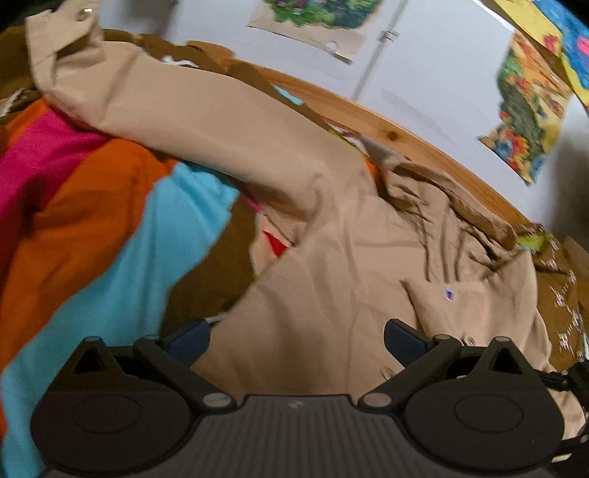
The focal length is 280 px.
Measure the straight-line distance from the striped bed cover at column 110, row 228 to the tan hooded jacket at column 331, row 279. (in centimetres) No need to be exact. 21 centimetres
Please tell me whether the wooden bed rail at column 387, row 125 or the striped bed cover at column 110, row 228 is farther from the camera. the wooden bed rail
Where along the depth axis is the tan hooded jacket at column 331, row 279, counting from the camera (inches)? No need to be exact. 11 inches
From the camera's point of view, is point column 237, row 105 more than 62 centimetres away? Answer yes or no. no
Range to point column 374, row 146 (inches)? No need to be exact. 21 inches
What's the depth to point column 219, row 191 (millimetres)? 237 millimetres
